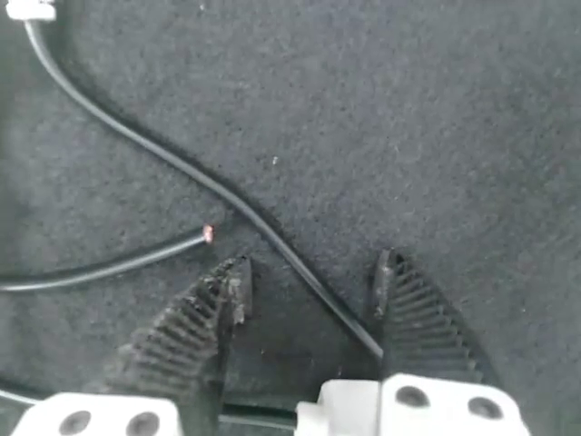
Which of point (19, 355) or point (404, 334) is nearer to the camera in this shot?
point (404, 334)

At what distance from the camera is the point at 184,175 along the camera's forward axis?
0.383 ft

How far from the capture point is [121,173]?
0.378 feet

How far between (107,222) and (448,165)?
3.94 inches

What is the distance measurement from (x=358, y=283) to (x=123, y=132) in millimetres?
81

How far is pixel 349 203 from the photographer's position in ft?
0.400

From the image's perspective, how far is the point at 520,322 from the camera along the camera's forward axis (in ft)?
0.438

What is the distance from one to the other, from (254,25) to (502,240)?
0.097 m

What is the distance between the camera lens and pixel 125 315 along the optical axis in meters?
0.123

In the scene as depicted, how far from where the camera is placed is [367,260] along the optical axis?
0.126 m

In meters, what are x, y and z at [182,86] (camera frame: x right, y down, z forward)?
(-0.028, -0.035, 0.115)

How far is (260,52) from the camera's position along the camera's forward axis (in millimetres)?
116

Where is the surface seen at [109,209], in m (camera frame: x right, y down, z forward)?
(-0.050, -0.001, 0.117)

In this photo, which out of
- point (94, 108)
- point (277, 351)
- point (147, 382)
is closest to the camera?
point (147, 382)

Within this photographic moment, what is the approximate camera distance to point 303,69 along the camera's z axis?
0.387 ft

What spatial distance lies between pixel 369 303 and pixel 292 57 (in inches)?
3.04

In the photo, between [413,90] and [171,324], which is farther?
[413,90]
